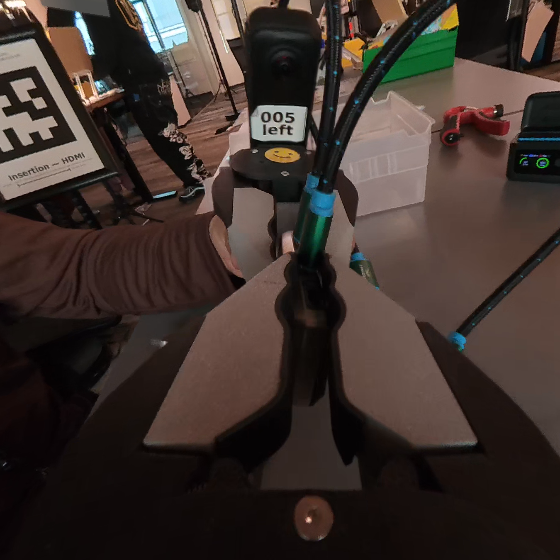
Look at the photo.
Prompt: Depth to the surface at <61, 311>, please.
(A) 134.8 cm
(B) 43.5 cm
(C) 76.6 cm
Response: (B)

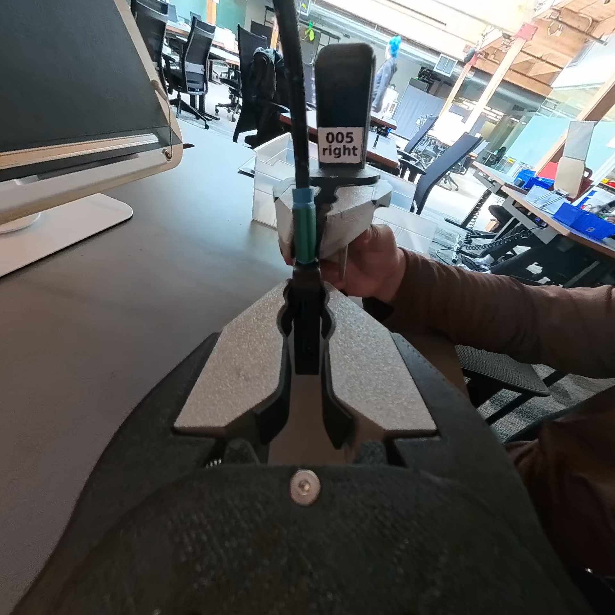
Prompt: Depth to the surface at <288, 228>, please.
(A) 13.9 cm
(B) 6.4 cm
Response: (A)

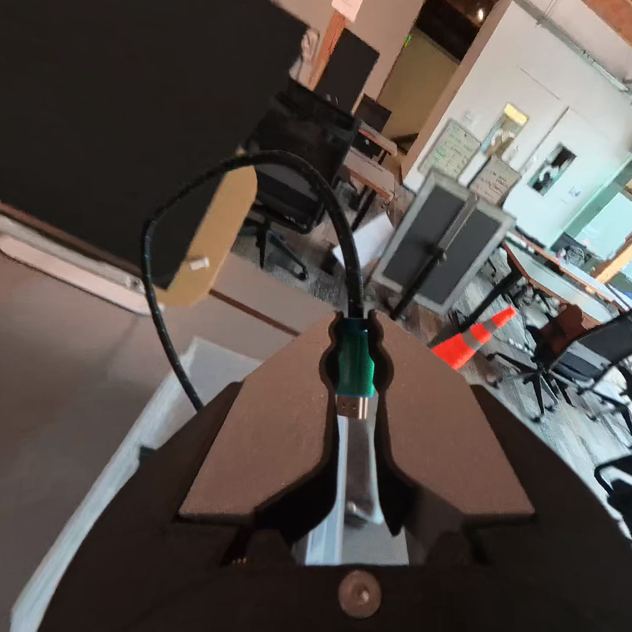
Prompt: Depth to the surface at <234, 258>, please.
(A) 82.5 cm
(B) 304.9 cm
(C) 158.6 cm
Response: (A)

